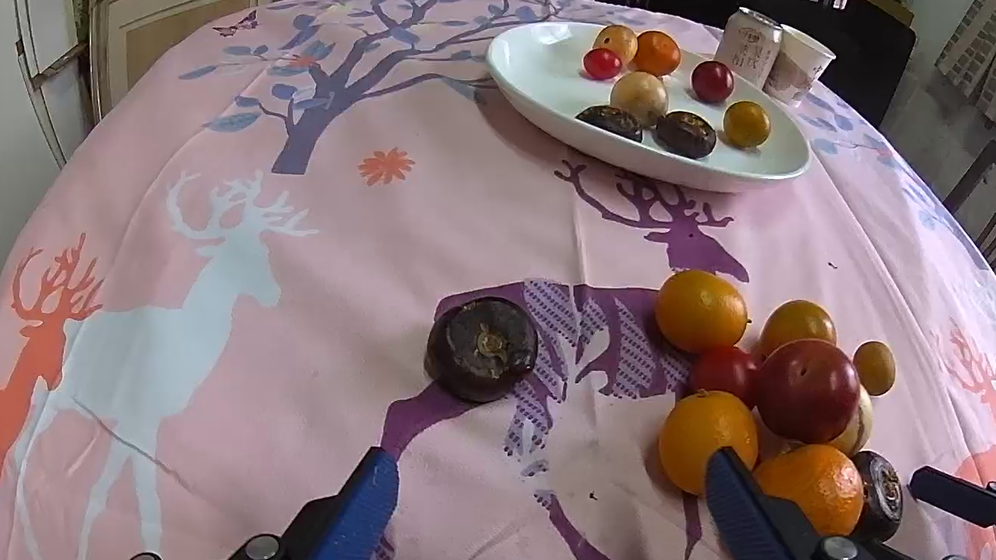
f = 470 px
Bucketing x into two bins where bin 0 is the right half, which does the red fruit located at x=806, y=400 fall in, column 1 or column 0?
1) column 1
2) column 0
2
From the camera's view, which way should the red fruit located at x=806, y=400 be slid if it is meant to get closer to the dark brown fruit located at x=483, y=345 sideways: left or right?
1) left
2) right
1
